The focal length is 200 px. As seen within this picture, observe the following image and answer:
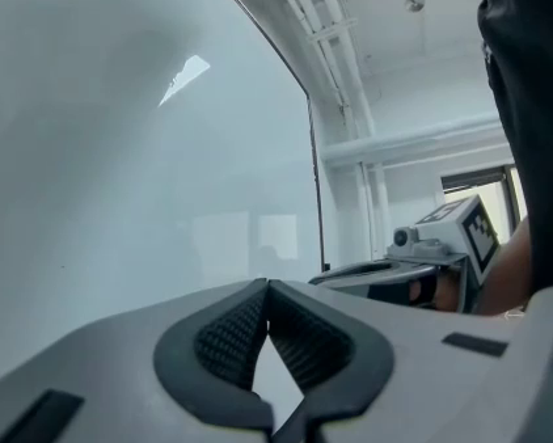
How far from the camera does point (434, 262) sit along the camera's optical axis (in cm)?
15.1

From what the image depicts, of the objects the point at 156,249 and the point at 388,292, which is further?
the point at 156,249

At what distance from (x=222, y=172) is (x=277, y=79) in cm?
34.1

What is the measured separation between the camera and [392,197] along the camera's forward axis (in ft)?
6.500

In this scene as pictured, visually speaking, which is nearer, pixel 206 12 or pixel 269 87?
pixel 206 12

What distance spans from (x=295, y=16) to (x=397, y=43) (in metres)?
1.390

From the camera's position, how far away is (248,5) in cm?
85.7

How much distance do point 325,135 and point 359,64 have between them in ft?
3.372

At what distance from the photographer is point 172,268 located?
17.9 cm

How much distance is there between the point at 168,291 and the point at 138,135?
14.8 centimetres

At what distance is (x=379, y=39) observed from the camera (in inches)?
62.78

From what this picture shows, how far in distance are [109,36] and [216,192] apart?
0.685 ft

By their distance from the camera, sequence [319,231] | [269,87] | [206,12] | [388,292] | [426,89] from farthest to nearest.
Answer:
[426,89], [319,231], [269,87], [206,12], [388,292]

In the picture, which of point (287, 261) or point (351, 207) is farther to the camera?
point (351, 207)

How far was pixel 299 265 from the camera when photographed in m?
0.438

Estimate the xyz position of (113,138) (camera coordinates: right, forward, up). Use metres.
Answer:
(-0.137, 0.125, 0.064)

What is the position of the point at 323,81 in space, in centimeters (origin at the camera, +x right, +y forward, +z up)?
(61.6, 207.0, 173.6)

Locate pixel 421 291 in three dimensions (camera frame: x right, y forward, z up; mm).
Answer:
(119, 145, -62)

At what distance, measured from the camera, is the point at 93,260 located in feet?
0.383

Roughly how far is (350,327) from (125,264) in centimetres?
16.4

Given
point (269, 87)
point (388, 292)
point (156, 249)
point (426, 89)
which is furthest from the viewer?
point (426, 89)

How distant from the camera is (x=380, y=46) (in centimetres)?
168.9

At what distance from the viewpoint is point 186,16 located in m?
0.169
